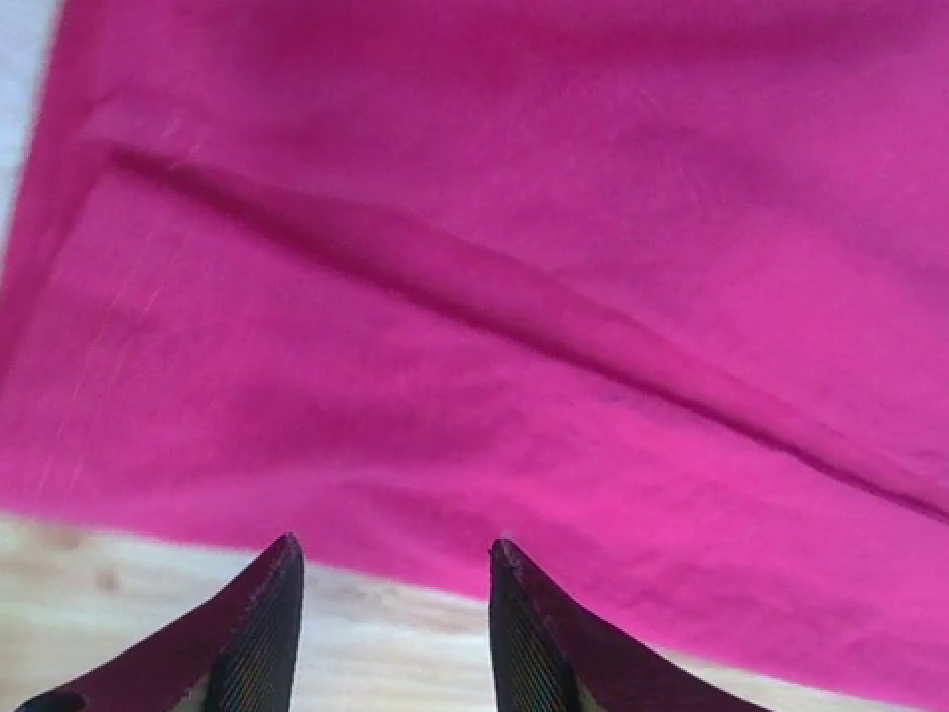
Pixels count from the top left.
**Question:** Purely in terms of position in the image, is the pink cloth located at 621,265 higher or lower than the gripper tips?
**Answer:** higher

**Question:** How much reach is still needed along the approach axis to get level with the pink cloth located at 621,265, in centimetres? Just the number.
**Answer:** 7.1

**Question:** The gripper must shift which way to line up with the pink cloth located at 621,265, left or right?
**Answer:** right

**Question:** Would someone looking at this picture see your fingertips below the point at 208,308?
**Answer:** yes

